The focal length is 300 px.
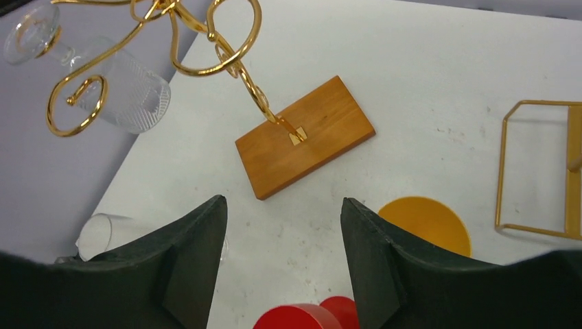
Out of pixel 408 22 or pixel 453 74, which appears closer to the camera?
pixel 453 74

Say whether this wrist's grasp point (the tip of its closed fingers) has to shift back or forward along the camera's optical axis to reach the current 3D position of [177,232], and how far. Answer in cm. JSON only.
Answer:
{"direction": "back", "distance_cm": 5.5}

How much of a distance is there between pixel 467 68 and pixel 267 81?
1.097 feet

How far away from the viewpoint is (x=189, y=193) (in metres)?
0.563

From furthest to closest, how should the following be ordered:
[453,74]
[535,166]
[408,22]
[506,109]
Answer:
1. [408,22]
2. [453,74]
3. [506,109]
4. [535,166]

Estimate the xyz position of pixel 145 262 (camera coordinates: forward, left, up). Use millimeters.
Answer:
(65, 32, -22)

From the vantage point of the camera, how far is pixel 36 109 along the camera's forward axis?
1.686 feet

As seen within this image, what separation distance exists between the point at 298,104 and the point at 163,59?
37.1 centimetres

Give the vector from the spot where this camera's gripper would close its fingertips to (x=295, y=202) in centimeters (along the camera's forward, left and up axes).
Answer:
(32.4, -1.4, -4.3)

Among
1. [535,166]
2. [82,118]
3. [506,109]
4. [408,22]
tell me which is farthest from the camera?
[82,118]

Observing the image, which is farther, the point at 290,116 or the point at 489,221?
the point at 290,116

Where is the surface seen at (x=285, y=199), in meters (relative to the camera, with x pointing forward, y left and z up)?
(0.481, 0.005, -0.058)

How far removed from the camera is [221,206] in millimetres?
134

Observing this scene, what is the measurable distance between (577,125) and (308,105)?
0.349 metres

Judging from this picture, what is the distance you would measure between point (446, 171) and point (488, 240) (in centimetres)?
9.8

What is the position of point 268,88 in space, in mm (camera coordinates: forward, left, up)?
(567, 39, 145)

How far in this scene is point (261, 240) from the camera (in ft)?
1.564

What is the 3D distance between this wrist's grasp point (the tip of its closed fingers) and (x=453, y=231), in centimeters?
17.1

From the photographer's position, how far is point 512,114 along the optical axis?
391 mm

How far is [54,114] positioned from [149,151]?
0.581ft

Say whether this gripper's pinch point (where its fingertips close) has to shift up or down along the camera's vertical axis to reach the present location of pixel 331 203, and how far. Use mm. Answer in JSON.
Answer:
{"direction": "down", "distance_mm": 42}

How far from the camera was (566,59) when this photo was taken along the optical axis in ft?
1.265

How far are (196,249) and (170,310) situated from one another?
23 millimetres

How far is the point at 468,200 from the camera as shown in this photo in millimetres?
381

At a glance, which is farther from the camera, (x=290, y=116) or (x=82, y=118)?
(x=82, y=118)

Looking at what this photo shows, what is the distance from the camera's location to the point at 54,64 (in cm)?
51.2

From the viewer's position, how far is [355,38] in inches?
20.64
